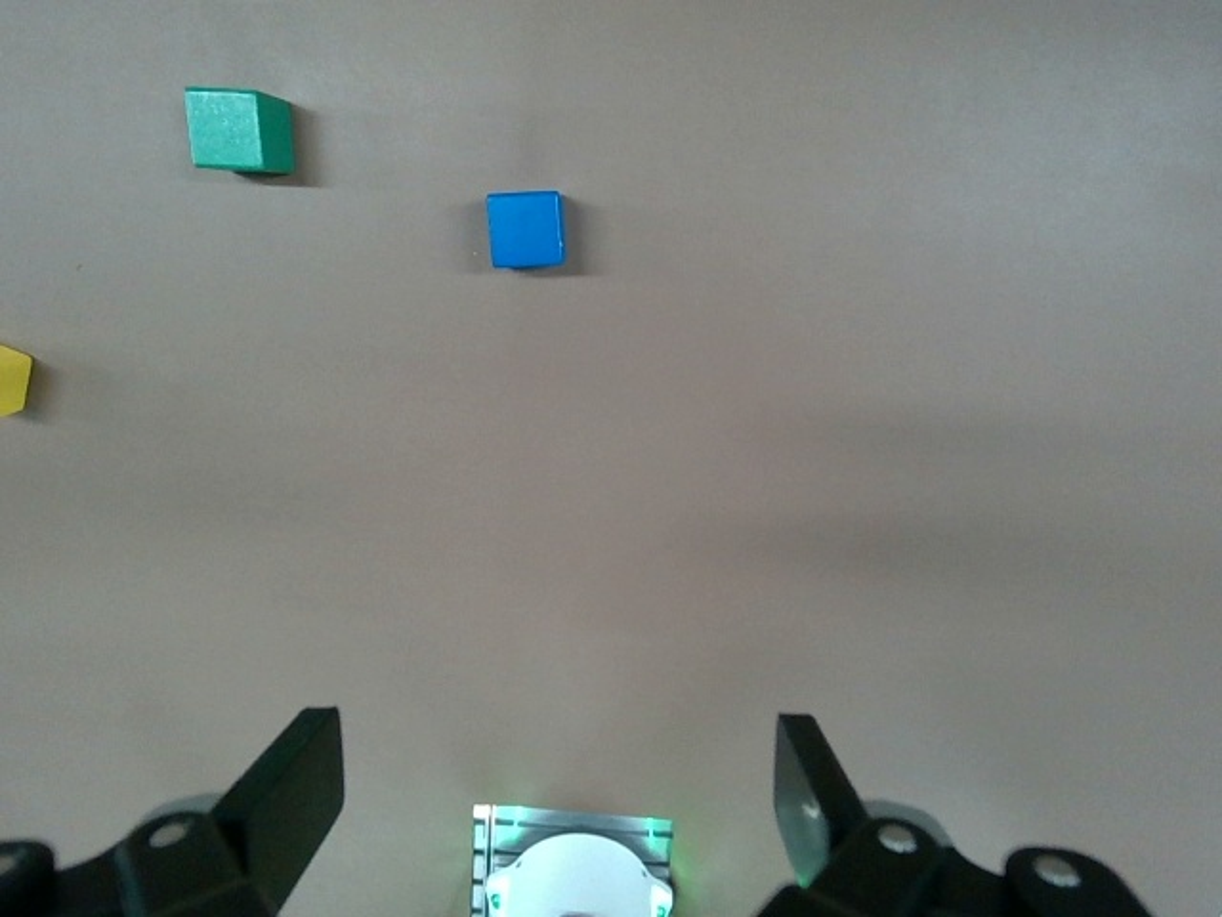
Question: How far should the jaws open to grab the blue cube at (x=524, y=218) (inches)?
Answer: 2.0 in

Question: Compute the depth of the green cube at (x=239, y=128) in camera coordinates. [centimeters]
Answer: 49.1 cm

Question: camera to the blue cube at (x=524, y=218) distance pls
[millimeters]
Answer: 497 mm

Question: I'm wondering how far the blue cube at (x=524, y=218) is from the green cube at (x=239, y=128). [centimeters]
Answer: 19.9 cm

